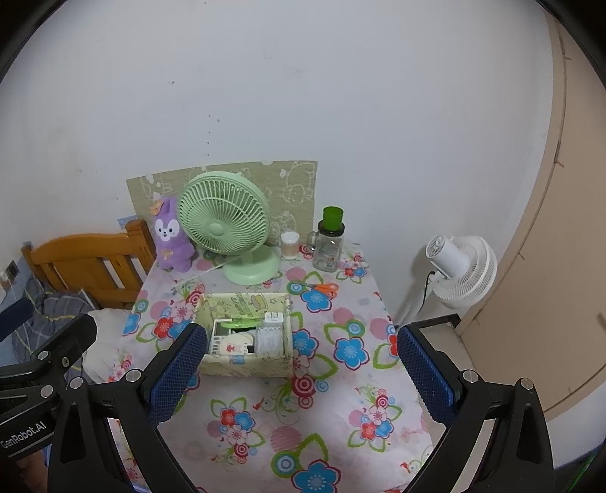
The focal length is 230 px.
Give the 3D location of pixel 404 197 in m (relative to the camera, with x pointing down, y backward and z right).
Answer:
(-0.209, -0.714, 0.348)

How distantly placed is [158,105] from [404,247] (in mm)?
962

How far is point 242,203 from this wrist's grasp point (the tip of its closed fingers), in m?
0.359

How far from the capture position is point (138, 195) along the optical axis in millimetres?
591

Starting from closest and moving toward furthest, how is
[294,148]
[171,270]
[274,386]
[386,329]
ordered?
[274,386]
[386,329]
[294,148]
[171,270]

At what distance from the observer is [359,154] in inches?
23.94

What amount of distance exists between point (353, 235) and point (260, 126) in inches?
18.55

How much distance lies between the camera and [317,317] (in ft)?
1.835

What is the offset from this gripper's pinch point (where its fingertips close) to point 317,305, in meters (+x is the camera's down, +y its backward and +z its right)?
(0.079, -0.460, 0.040)

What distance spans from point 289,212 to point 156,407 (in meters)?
0.685

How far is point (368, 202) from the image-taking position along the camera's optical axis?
715 millimetres

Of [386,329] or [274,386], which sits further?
[386,329]

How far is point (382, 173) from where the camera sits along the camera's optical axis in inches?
25.68

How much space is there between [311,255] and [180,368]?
671mm

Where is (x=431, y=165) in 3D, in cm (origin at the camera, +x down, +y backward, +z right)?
(-31.0, -64.1, 43.2)

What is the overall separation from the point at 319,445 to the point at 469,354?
137.4 cm

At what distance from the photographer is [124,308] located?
85.6 centimetres

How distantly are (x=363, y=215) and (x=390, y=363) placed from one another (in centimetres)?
47.6

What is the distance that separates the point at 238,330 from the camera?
0.503 meters

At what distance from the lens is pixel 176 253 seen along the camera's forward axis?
624 mm

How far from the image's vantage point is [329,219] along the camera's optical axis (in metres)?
0.583

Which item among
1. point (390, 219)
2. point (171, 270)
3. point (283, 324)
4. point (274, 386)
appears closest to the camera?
point (274, 386)

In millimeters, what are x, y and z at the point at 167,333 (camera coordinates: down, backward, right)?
(185, -495, -334)

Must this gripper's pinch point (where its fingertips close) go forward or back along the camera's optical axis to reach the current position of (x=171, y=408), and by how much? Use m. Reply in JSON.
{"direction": "back", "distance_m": 0.065}

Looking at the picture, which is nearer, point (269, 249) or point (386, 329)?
point (386, 329)

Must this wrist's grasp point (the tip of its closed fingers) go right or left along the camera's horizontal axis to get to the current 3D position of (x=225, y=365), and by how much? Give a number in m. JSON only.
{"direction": "left", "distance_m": 0.138}

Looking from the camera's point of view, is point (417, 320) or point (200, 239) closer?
point (200, 239)
